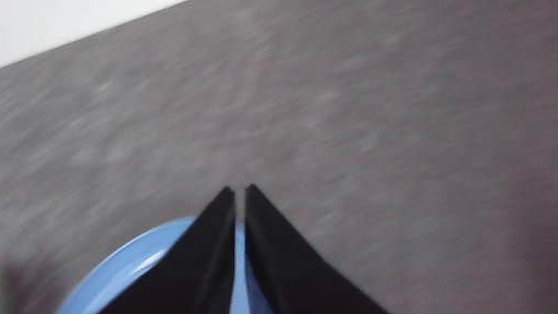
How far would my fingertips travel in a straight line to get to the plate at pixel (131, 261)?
Approximately 11.8 inches.
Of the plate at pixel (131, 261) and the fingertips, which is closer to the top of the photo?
The fingertips.
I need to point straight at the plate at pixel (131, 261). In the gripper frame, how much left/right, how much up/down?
Left 3.3 inches, down 7.8 inches.
